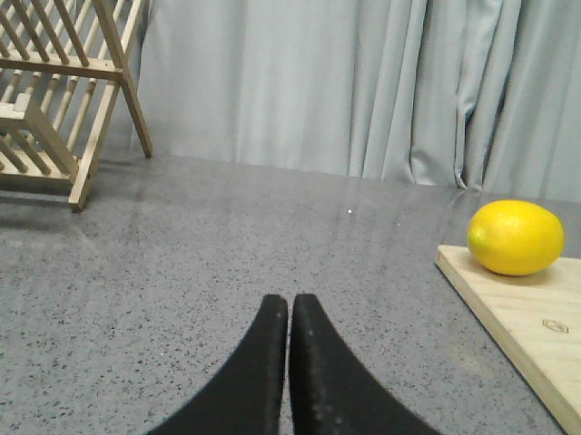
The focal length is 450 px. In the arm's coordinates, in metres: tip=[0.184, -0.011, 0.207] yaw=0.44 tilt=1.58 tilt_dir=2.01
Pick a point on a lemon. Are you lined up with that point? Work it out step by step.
Lemon: at (514, 237)
Spot straight below the gripper: below the image
Error right in the image ≈ 0.191 m
Error up in the image ≈ 0.235 m
Image right, in the arm's axes = (cos(yaw), sin(yaw)) = (cos(0.44), sin(0.44)) = (0.905, 0.426)
Image up, in the arm's axes = (-sin(yaw), cos(yaw)) = (-0.426, 0.905)
Move = error right * image right + error up * image up = 0.191 * (0.905, 0.426) + 0.235 * (-0.426, 0.905) = (0.073, 0.294) m
Target = tip + move = (0.184, -0.011) + (0.073, 0.294) = (0.257, 0.283) m
Distance to move = sqrt(0.073^2 + 0.294^2) = 0.303 m
Lined up (within 0.02 m)? 0.303 >= 0.02, so no
